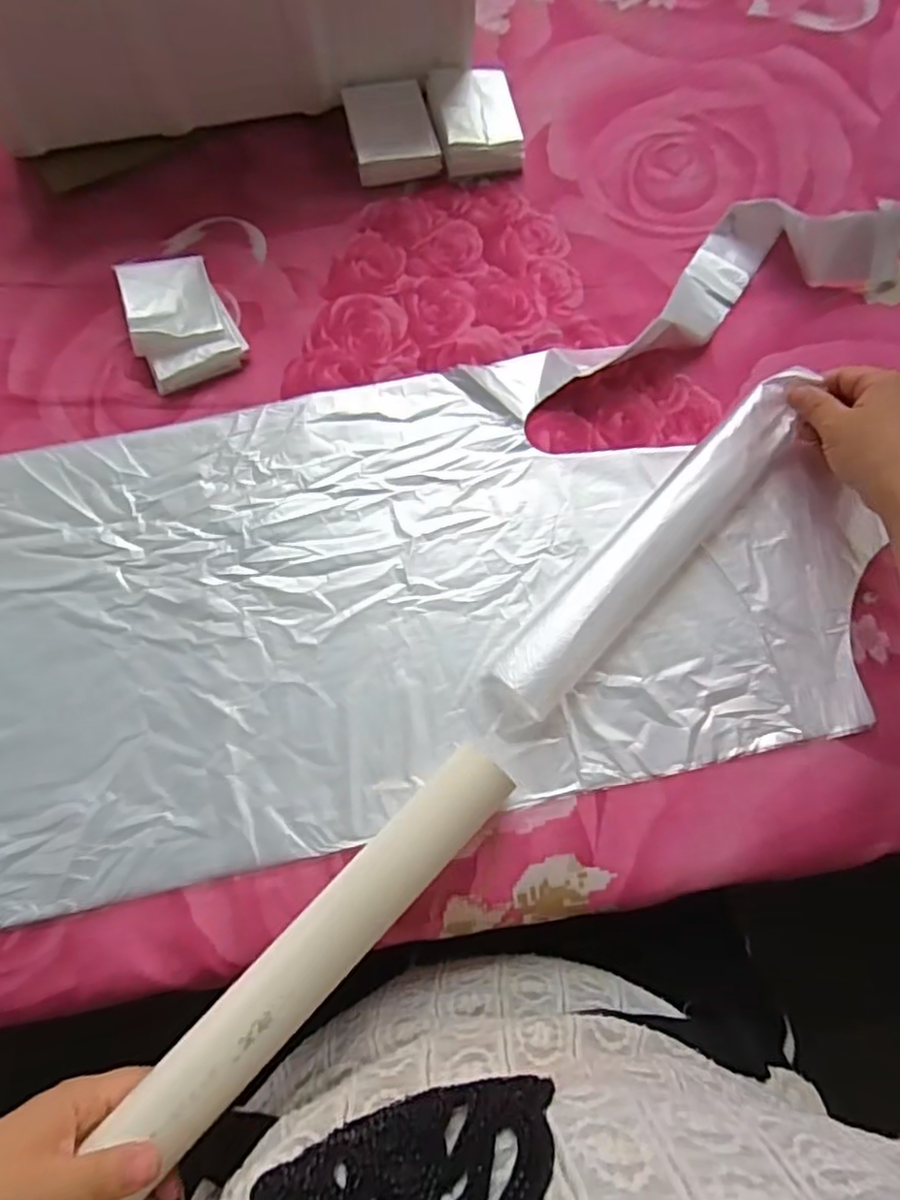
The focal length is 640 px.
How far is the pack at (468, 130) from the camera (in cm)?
53.7
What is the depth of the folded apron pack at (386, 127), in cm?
53.5
